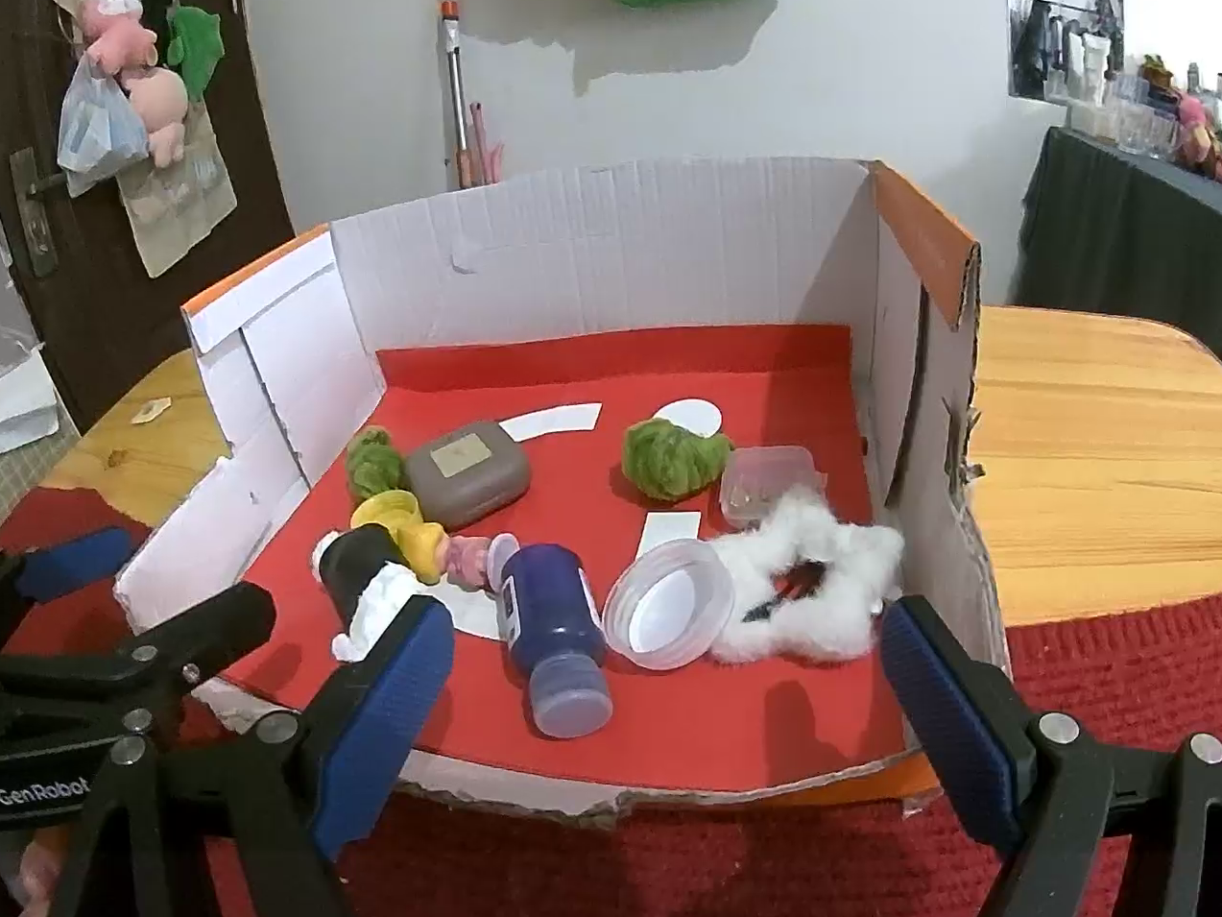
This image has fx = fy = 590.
**Question:** Which sits further from the lens, the grey case at (471, 474) or the cardboard box at (601, 244)? Format: JSON
**Answer:** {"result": "cardboard box"}

**Question:** Is the black-and-white roll at (361, 566) nearer the camera than the wooden table at (1129, 446), or is it the reverse? Format: JSON
**Answer:** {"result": "black-and-white roll"}

**Question:** Tell me the distance between the camera and the purple bottle at (558, 628). Use centimetres. Format: JSON
**Answer:** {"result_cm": 15.1}

**Question:** How wide should I open the fingers to get around the grey case at (471, 474)? Use centimetres. Format: JSON
**Answer:** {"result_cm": 4.7}

